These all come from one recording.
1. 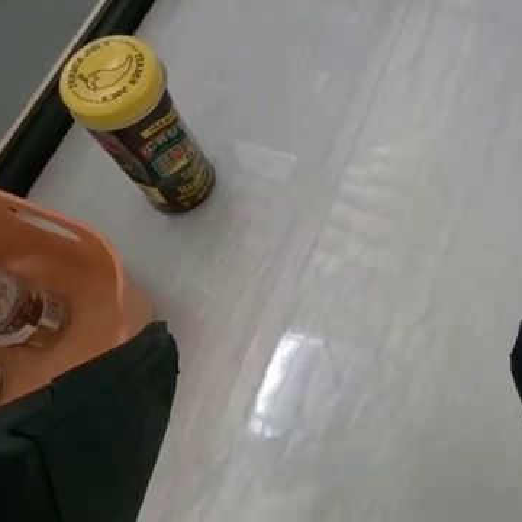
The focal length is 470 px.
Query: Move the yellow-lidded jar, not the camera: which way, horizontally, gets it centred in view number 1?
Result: right
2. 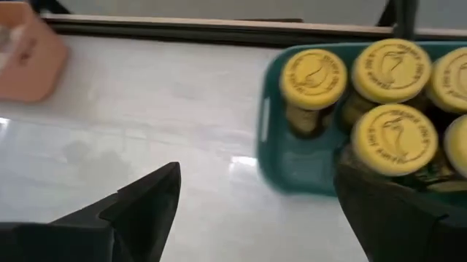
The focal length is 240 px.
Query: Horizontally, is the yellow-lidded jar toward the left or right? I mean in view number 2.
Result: right
